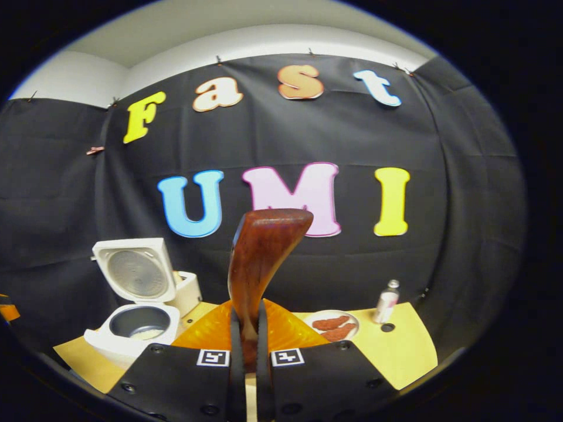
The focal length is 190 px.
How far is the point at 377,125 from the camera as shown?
65.6 cm

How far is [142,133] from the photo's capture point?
2.296ft

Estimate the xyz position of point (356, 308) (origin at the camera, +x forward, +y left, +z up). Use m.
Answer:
(0.699, -0.363, -0.483)

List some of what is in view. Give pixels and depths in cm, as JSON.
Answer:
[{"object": "bottle", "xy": [387, 305], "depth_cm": 45.7}, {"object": "wooden spoon", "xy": [260, 264], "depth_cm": 8.6}]

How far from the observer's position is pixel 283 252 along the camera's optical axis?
87mm

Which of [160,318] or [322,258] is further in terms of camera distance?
[322,258]

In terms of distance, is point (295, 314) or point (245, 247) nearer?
point (245, 247)

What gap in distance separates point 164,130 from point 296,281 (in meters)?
1.01

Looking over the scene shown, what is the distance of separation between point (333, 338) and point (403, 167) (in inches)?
29.89

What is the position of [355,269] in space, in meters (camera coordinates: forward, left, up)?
(0.696, -0.314, -0.263)

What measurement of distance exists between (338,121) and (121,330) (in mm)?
1154

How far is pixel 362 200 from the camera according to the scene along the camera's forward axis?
26.86 inches

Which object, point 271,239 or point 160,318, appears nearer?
point 271,239

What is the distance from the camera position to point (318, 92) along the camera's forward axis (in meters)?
0.67

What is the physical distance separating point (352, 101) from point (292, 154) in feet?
1.38

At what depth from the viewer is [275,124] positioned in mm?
695

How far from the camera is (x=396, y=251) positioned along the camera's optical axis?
0.68m

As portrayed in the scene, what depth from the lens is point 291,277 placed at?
2.373 feet
